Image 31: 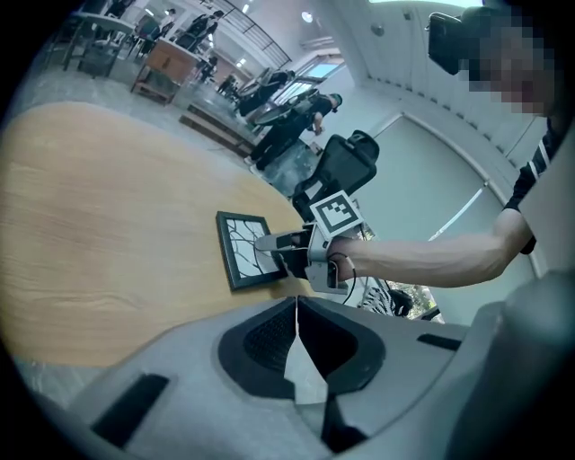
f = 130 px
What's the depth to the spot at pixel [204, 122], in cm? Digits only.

127.1

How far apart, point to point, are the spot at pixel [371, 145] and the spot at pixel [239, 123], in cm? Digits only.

242.7

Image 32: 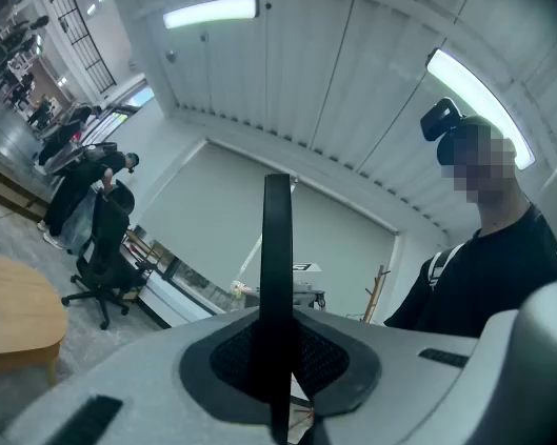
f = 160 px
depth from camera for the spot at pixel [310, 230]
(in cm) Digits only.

204.4

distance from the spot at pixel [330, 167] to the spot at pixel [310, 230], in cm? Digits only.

91.4

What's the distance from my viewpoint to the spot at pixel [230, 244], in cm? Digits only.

189.6

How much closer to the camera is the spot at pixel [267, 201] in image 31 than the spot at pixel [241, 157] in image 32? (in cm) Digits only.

184.4

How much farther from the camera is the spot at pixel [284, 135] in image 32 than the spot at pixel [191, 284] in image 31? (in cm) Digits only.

192.7

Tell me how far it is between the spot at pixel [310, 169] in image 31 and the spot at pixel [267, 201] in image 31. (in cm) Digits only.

150.6

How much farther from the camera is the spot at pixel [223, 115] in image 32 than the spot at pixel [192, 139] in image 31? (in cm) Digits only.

111.7

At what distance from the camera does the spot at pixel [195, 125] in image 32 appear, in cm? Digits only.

226.3

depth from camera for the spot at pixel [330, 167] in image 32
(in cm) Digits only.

209.2

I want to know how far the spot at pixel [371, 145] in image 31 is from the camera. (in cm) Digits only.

74.7

